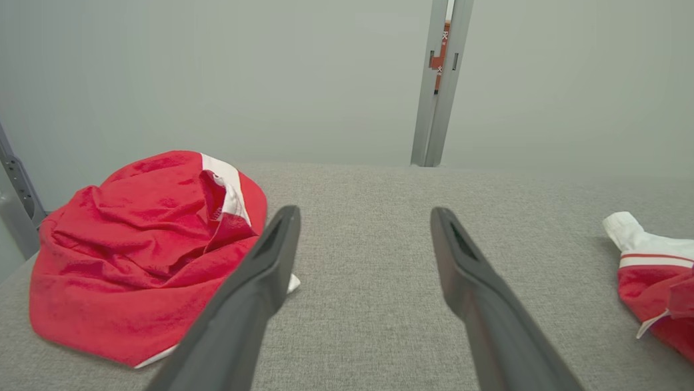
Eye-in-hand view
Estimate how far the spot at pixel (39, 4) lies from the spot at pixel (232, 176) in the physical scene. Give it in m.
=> 0.640m
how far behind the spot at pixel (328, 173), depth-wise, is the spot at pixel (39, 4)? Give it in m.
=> 0.178m
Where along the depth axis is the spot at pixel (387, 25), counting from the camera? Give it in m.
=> 0.653m
